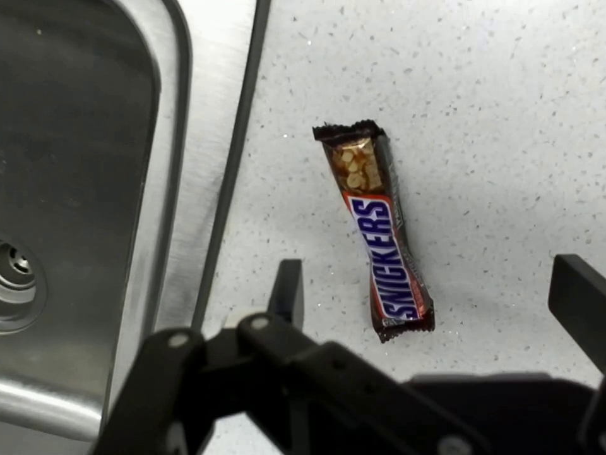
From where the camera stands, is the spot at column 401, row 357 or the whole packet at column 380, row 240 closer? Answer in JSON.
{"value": "whole packet at column 380, row 240"}
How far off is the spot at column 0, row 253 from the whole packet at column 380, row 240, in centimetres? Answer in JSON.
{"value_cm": 24.6}
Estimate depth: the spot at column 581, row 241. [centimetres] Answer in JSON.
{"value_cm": 26.2}
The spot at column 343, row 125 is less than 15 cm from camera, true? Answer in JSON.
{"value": false}
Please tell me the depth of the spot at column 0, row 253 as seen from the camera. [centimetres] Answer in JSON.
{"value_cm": 31.5}
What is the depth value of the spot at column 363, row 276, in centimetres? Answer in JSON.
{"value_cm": 28.6}
